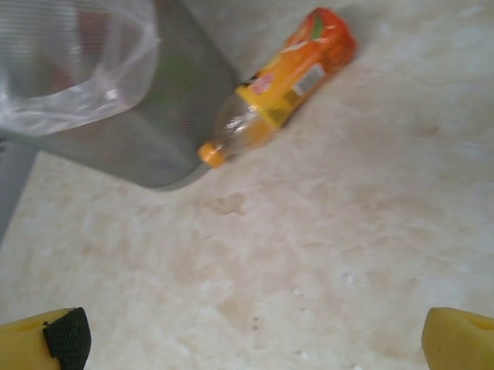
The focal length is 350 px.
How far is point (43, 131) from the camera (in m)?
0.274
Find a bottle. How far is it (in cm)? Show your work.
Location: (321, 46)
Edge pixels: (205, 162), (344, 22)
Apparent size = sqrt((344 - 205)**2 + (162 - 22)**2) = 197 px
Physical size ~ 20.2 cm
Depth = focal length * physical size / apparent size = 350 * 20.2 / 197 = 35.9 cm
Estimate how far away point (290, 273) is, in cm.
33.9
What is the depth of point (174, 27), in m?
0.339
